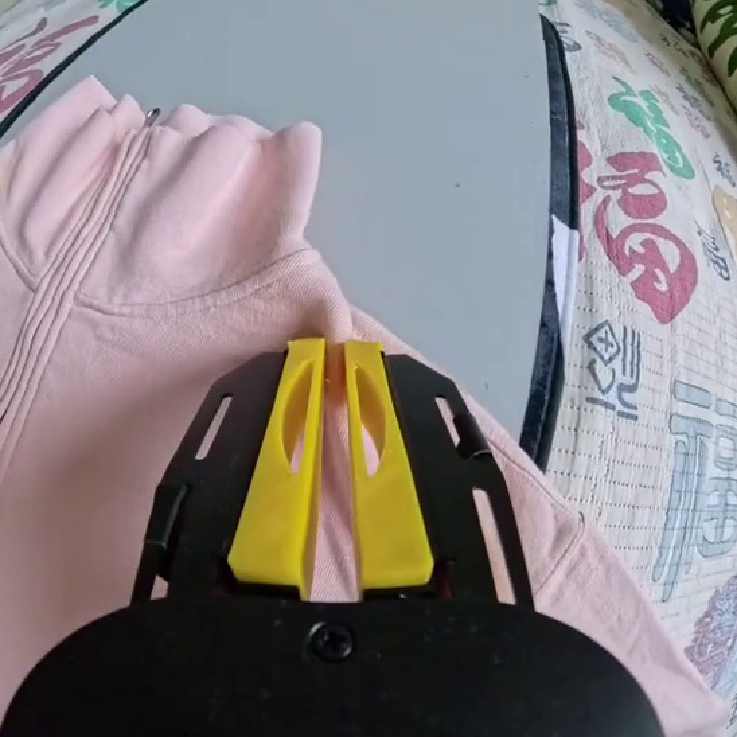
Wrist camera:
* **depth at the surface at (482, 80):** 31 cm
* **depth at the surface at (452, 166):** 27 cm
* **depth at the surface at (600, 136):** 35 cm
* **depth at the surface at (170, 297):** 20 cm
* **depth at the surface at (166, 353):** 19 cm
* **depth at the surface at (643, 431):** 26 cm
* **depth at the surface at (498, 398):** 23 cm
